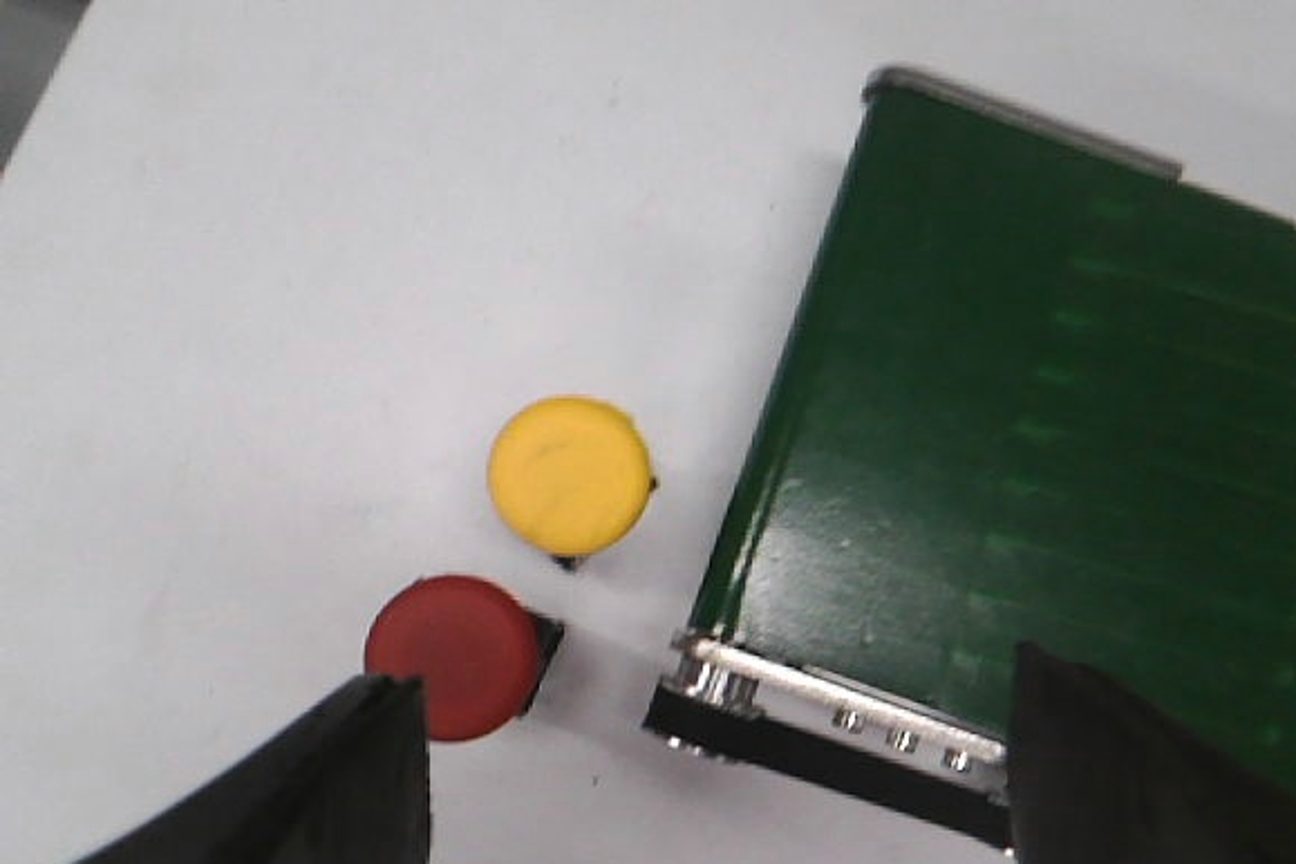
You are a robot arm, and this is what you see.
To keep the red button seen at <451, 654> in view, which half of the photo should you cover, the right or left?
Right
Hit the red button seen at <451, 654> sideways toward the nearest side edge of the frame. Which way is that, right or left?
Left
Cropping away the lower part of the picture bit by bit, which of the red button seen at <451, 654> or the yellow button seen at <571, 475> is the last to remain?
The yellow button
